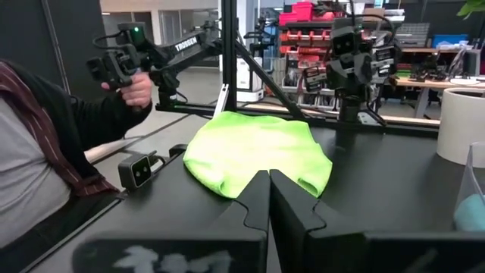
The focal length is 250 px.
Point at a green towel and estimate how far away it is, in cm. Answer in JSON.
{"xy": [258, 152], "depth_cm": 52.7}
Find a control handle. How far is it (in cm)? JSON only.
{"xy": [137, 109], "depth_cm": 64.8}
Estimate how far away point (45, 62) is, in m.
1.884
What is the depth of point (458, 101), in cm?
46.1
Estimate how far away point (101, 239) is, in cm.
3.5
